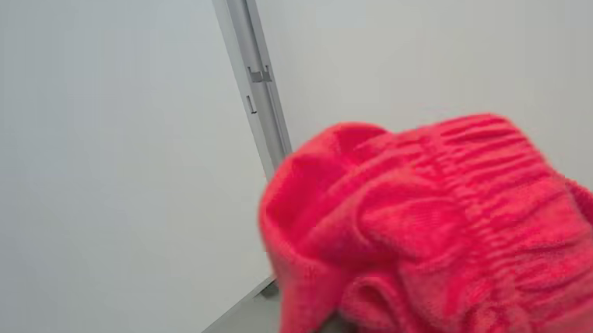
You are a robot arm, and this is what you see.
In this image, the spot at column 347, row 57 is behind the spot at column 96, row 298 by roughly 113 mm.
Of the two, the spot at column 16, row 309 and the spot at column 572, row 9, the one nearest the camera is the spot at column 572, row 9.
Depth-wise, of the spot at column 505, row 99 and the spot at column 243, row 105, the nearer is the spot at column 505, row 99.
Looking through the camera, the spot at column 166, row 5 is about 656 mm away.
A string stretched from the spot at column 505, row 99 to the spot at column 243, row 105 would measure 471 mm.
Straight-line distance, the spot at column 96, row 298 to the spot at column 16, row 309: 98 mm.
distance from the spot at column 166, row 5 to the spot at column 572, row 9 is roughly 589 mm
